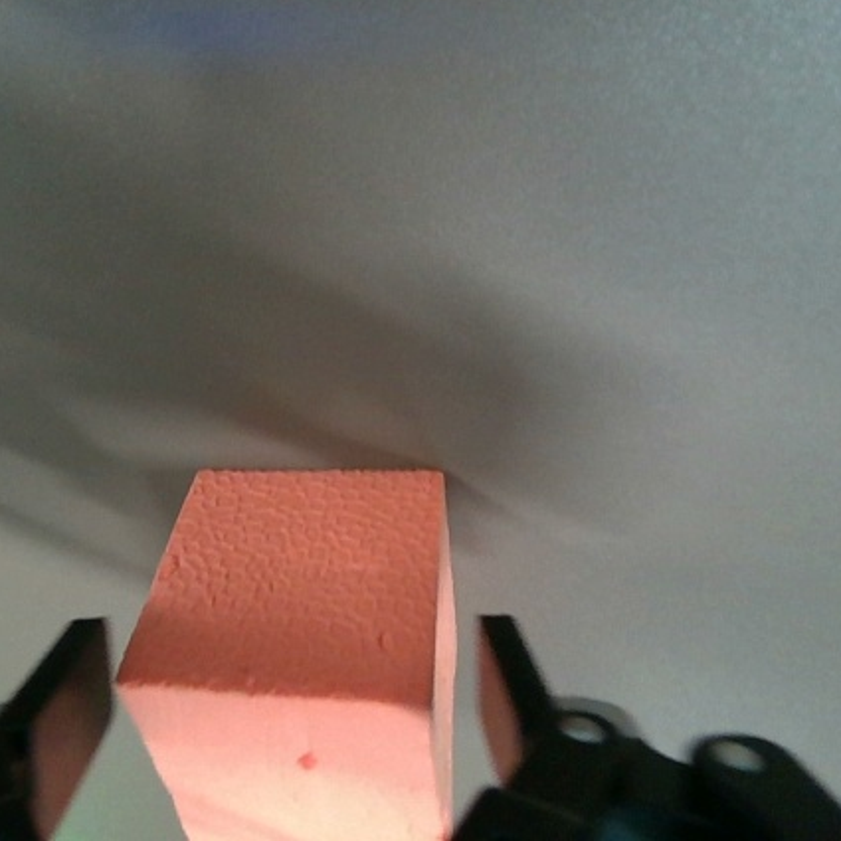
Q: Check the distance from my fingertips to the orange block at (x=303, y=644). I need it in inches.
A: 1.1 inches away.
